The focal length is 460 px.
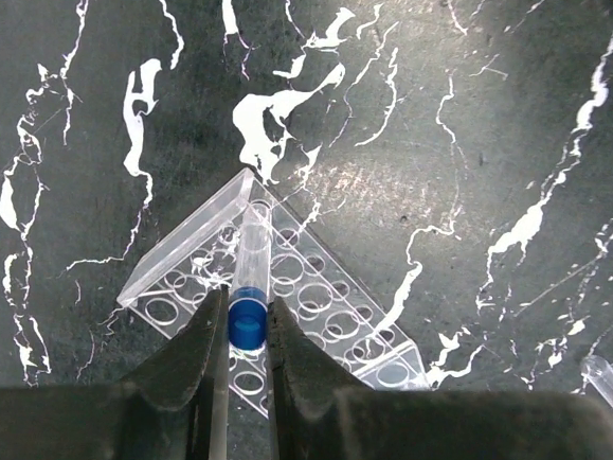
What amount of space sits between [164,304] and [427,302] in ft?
0.440

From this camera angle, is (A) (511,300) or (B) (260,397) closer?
(A) (511,300)

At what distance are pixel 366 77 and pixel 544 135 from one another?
7.7cm

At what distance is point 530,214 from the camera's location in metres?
0.214

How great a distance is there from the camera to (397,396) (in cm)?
3.4

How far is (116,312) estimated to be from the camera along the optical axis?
23.8 cm

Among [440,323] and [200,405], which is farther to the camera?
[440,323]

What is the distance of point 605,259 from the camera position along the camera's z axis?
0.226 meters

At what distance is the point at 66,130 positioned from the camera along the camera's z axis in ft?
0.627

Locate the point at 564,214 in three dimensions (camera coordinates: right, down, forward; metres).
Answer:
(0.113, -0.007, 0.215)

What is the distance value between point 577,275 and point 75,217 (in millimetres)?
242

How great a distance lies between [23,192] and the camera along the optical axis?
20.4 centimetres

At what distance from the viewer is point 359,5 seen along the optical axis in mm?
173

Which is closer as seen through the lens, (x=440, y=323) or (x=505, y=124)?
(x=505, y=124)

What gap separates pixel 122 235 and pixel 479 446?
21.1 centimetres

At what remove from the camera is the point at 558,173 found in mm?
206

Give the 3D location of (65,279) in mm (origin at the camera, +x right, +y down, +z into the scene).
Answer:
(-127, 26, 228)

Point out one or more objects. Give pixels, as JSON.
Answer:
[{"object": "clear tube rack", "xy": [323, 307]}, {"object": "clear vial", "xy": [250, 254]}]
